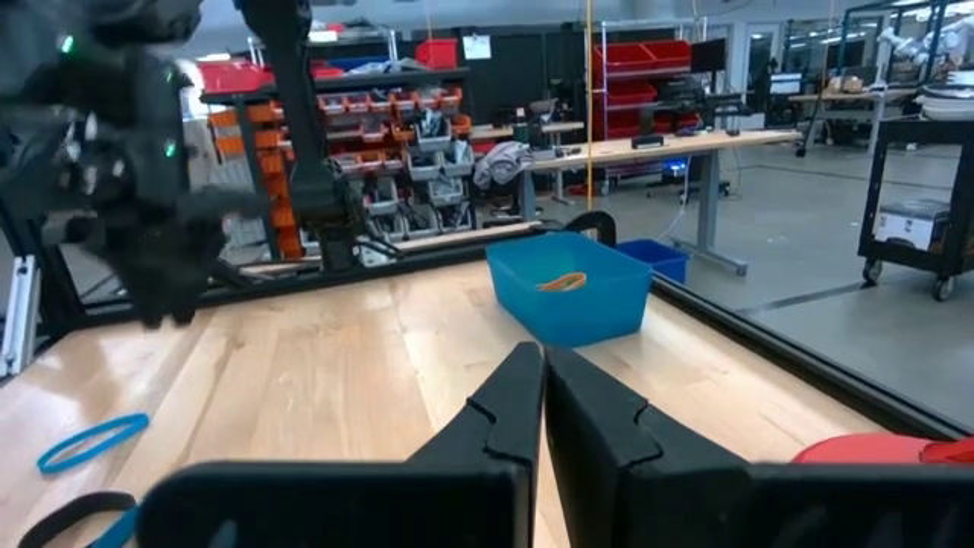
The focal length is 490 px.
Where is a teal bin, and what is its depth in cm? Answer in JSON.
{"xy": [580, 317], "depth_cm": 47.8}
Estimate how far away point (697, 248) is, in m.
3.08
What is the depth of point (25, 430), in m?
0.43
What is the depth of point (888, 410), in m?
0.34
